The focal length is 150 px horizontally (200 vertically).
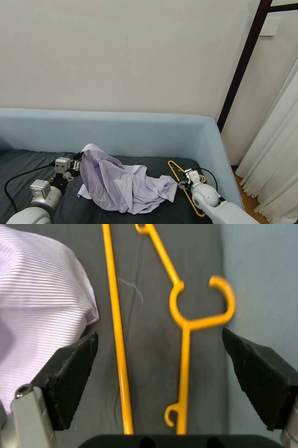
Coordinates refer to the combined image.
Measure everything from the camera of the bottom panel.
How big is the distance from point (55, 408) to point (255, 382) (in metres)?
0.107

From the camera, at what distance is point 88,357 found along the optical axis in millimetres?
105

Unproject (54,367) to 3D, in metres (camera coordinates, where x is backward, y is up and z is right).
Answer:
(-0.079, -0.012, -0.049)

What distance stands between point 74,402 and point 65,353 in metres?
0.022

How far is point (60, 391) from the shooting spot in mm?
74

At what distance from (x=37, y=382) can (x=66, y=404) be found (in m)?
0.016

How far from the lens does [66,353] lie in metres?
0.089

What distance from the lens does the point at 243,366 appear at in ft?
0.314

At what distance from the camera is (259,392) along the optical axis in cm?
8.3

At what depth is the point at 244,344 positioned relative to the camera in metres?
0.095

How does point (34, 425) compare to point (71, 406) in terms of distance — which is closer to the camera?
point (34, 425)

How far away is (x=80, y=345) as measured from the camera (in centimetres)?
9.8

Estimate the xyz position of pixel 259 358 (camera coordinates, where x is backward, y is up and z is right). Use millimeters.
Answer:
(-82, -9, 62)

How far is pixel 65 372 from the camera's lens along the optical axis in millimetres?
78

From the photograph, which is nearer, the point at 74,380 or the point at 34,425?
the point at 34,425
